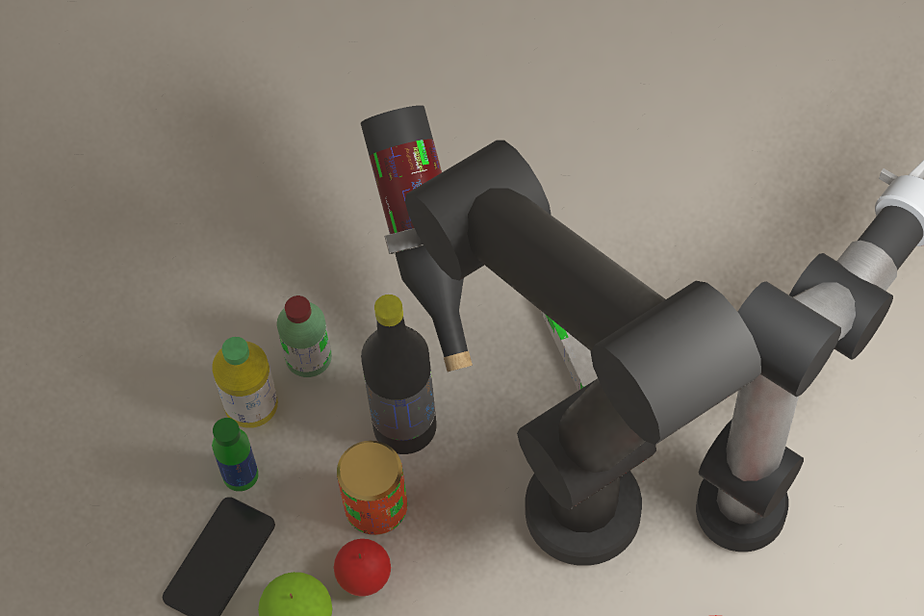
- straight-line distance the phone at x=218, y=559 to the bottle at x=304, y=337: 28 cm
- farther one between the surface at x=426, y=2 and the surface at x=413, y=162: The surface at x=426, y=2
- the phone at x=218, y=559 camera depth: 233 cm
